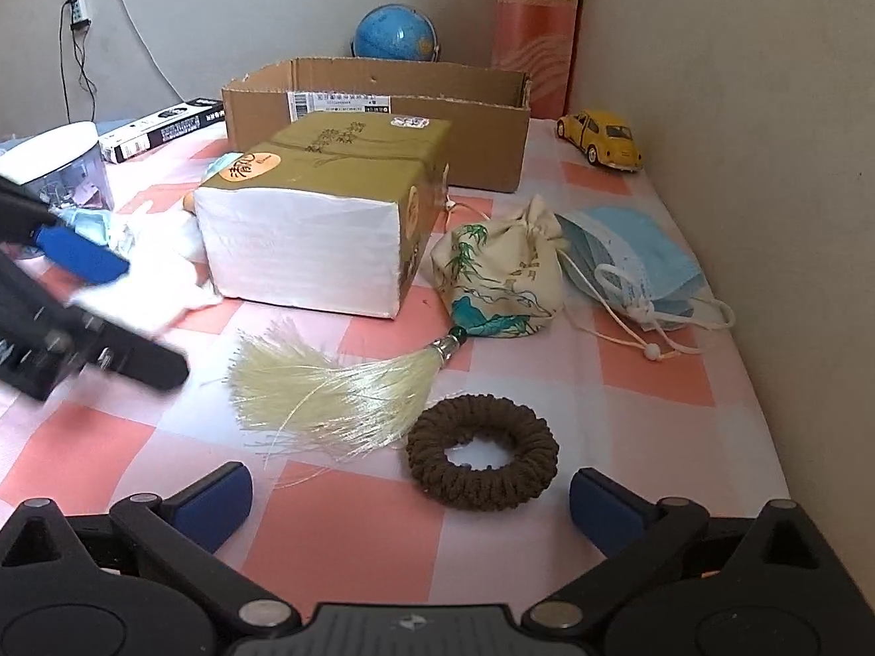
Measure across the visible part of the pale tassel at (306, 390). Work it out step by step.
True size ≈ 7.8 cm
Endpoints: (230, 389), (429, 392)
Apparent size = √((429 − 230)² + (392 − 389)²) = 199 px
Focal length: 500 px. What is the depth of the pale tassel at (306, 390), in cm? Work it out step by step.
Distance = focal length × true size / apparent size = 500 × 7.8 / 199 = 19.6 cm
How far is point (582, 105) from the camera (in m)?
0.710
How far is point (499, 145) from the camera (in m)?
0.308
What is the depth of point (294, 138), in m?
0.237
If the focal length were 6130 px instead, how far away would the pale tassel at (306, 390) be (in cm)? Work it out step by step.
Distance = focal length × true size / apparent size = 6130 × 7.8 / 199 = 240.3 cm
